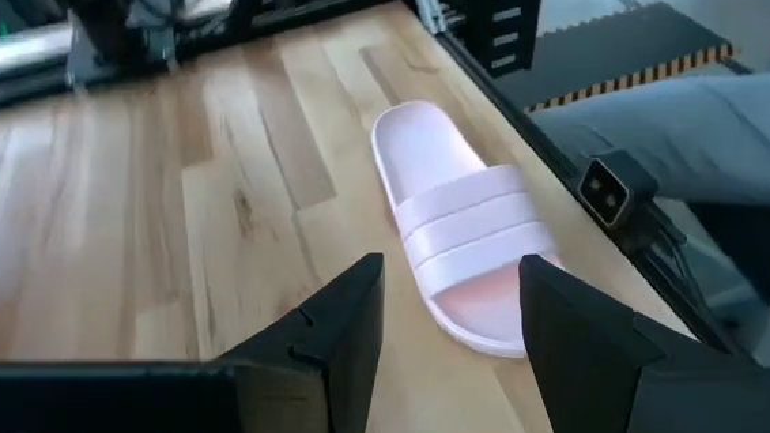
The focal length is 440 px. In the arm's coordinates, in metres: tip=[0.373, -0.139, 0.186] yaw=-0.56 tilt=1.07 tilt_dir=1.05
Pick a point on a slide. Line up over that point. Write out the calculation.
Slide: pixel (464, 229)
Spot straight below the gripper: below the image
Gap right in the image: about 0.010 m
Gap up in the image: about 0.128 m
Image right, in the arm's axes = (cos(yaw), sin(yaw)) = (cos(-0.56), sin(-0.56)) = (0.847, -0.531)
Image up, in the arm's axes = (-sin(yaw), cos(yaw)) = (0.531, 0.847)
Move = gap right * image right + gap up * image up = 0.010 * (0.847, -0.531) + 0.128 * (0.531, 0.847) = (0.076, 0.103) m
Goal = tip + move = (0.373, -0.139) + (0.076, 0.103) = (0.449, -0.036) m
Distance to move = sqrt(0.076^2 + 0.103^2) = 0.128 m
Lined up before moving (within 0.02 m)? 0.128 >= 0.02, so no
